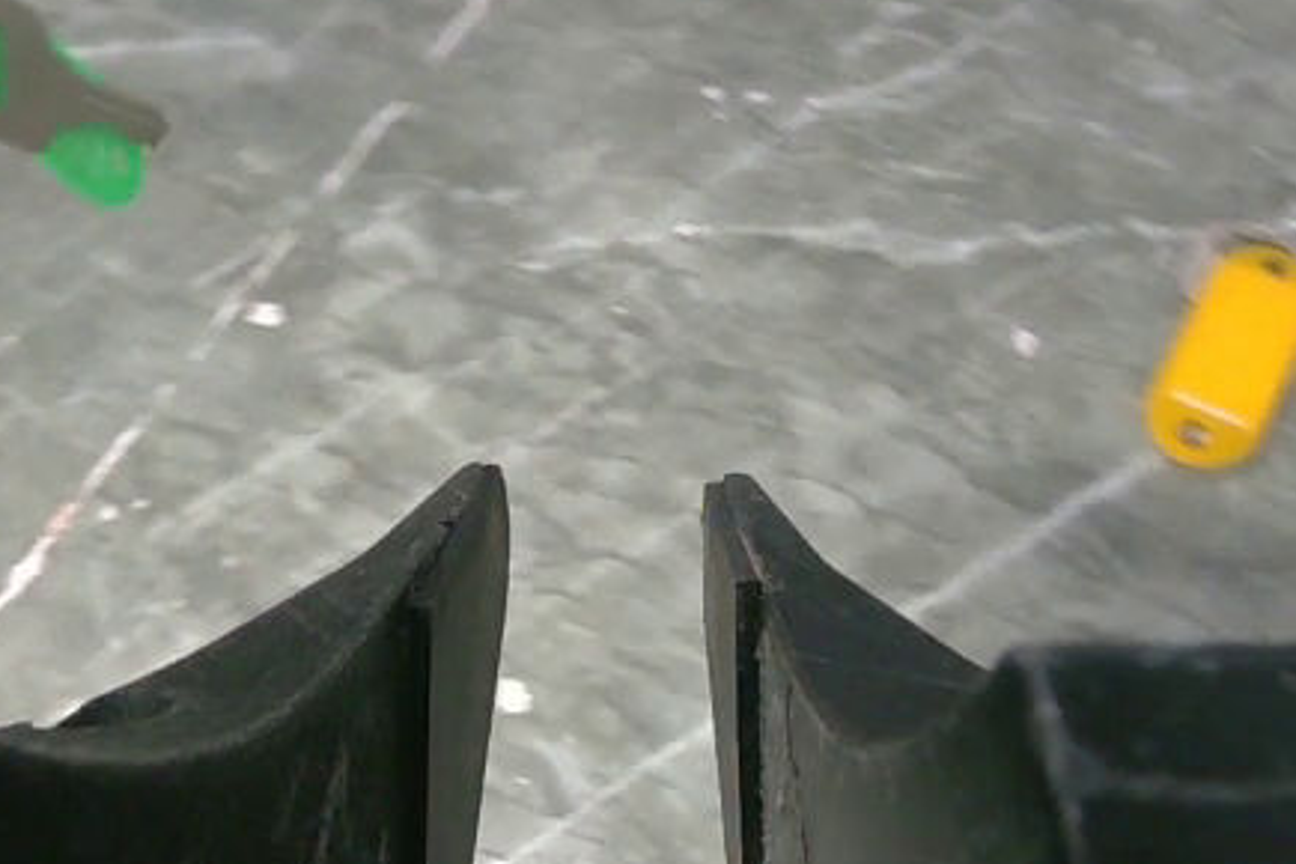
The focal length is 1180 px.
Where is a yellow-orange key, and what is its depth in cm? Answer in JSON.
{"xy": [1214, 397], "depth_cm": 23.0}
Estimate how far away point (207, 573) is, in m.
0.269
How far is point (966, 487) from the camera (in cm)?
24.0
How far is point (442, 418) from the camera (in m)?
0.269
